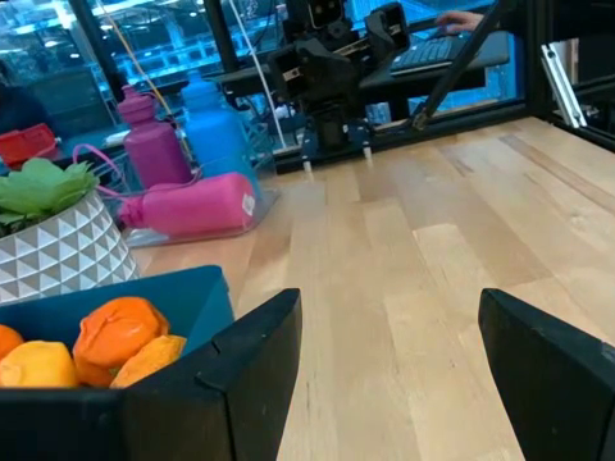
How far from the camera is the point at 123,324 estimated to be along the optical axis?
0.319 metres

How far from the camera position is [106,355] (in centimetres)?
30.9

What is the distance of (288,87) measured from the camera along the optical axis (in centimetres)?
53.0

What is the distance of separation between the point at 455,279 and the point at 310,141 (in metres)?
0.450

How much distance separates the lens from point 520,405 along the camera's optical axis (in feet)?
0.265

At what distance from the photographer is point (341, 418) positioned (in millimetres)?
269

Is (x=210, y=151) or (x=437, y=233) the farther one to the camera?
(x=210, y=151)

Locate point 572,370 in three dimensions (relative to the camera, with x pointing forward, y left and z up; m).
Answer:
(0.064, -0.044, -0.023)

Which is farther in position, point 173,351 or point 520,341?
point 173,351

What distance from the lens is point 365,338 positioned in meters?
0.324

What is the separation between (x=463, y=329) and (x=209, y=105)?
440mm

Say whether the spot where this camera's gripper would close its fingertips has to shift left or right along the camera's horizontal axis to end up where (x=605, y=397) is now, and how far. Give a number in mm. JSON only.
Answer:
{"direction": "right", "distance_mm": 23}

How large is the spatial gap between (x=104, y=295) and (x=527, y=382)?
0.358m

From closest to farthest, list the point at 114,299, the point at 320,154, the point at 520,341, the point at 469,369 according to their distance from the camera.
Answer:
the point at 520,341 < the point at 469,369 < the point at 114,299 < the point at 320,154

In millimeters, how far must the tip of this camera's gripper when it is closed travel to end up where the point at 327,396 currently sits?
203

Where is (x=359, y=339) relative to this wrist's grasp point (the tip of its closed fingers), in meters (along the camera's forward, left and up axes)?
(0.217, -0.020, -0.067)

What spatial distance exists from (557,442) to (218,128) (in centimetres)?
55.6

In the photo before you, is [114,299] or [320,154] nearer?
[114,299]

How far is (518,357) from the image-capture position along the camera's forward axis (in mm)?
81

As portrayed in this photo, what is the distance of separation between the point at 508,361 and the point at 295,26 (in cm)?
49.6

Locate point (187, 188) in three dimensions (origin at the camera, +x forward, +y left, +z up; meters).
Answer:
(0.555, 0.153, 0.054)

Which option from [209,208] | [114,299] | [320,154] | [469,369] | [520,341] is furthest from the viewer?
[320,154]

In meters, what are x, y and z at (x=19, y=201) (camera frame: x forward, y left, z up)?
(0.394, 0.255, 0.026)

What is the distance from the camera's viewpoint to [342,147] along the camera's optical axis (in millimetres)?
679

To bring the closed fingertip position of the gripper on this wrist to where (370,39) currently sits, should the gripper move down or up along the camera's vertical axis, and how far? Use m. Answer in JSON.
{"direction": "up", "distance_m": 0.248}

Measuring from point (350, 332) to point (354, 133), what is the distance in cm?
43.7

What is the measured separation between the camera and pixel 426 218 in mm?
452
